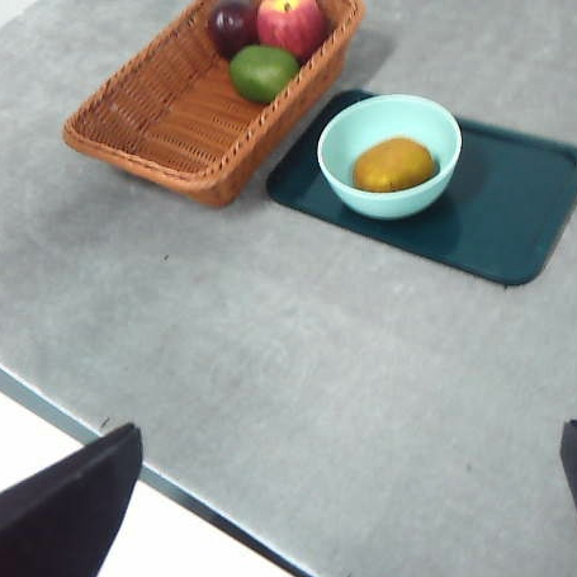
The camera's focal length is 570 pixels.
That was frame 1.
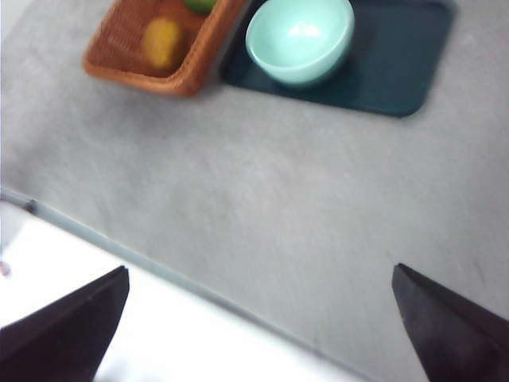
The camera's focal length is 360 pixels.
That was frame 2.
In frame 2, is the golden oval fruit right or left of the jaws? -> Left
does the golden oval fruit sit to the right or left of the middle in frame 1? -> Right
